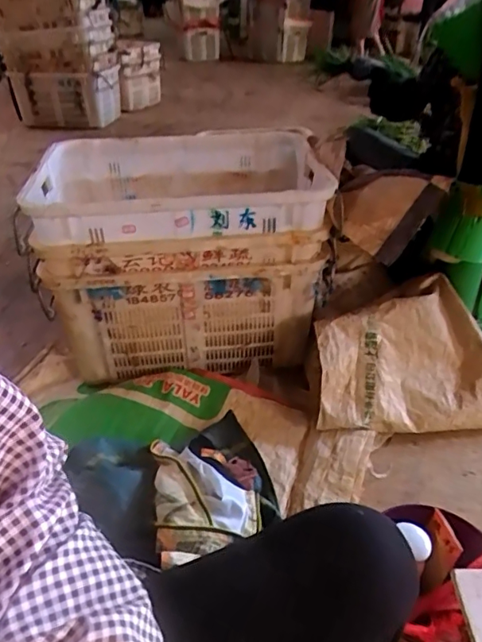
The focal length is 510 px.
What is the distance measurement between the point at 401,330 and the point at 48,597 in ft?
3.55

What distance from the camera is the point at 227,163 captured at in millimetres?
1375

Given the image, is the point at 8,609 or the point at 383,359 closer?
the point at 8,609

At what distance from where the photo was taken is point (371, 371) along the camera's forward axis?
1.23 meters

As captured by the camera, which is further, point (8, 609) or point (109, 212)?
point (109, 212)

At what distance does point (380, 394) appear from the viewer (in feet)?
4.02

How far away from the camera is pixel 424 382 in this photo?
1.28 meters

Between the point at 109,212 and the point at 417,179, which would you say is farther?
the point at 417,179

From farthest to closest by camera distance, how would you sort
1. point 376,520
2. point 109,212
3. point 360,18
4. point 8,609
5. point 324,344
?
point 360,18 > point 324,344 > point 109,212 > point 376,520 > point 8,609

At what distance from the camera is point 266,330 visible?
130.6 centimetres

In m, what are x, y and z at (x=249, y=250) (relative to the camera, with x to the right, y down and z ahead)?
(0.018, -0.154, 1.124)

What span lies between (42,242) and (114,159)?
41.1cm

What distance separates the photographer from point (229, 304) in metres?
1.24

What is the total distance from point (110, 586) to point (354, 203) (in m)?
0.94

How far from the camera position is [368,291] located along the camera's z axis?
150.4cm

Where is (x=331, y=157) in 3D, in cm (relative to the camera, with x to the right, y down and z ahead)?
(21.1, -38.1, 119.6)

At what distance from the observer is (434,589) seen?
2.562 feet

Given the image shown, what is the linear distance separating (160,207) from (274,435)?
1.883 ft

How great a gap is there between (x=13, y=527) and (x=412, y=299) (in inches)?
43.97

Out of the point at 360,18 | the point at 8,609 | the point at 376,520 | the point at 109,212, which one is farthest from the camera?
the point at 360,18

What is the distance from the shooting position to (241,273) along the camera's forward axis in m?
1.17

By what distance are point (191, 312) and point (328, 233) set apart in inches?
14.45

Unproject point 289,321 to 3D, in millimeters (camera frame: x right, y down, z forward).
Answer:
(123, 1, 1286)
